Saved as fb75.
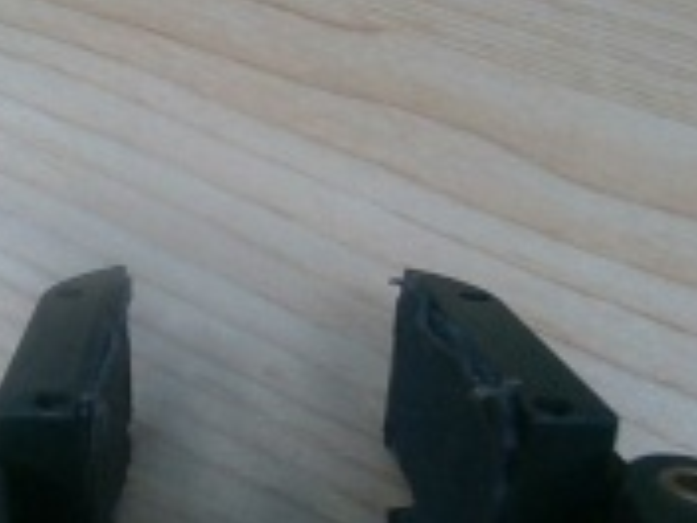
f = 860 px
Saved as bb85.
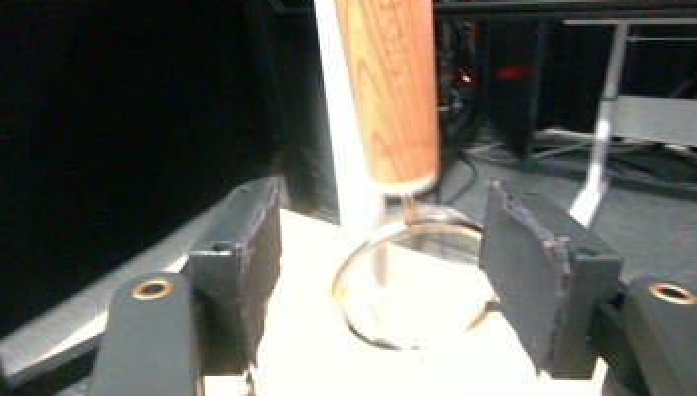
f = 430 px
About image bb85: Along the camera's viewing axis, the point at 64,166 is 43 inches out.
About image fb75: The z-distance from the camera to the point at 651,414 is 5 inches.
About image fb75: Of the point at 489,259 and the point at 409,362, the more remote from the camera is the point at 489,259.
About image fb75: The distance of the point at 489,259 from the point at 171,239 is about 2 inches.
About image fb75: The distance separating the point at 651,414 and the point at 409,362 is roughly 2 inches.
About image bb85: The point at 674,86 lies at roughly 57 inches from the camera.
